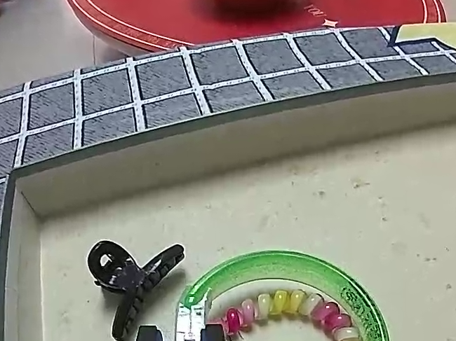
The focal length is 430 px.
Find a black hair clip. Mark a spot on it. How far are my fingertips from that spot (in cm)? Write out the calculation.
Where the fingertips would meet: at (182, 340), depth ~ 13.1 cm
Black hair clip: at (114, 268), depth ~ 16.4 cm
Forward = object depth - fingertip depth = 16.4 - 13.1 = 3.3 cm
Right of the fingertips ~ -2.6 cm
Down from the fingertips ~ -1.9 cm
Straight-line distance = sqrt(forward**2 + right**2 + down**2) = sqrt(3.3**2 + (-2.6)**2 + (-1.9)**2) = 4.6 cm
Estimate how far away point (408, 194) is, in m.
0.187
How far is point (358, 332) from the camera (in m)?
0.143
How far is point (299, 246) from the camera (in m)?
0.178
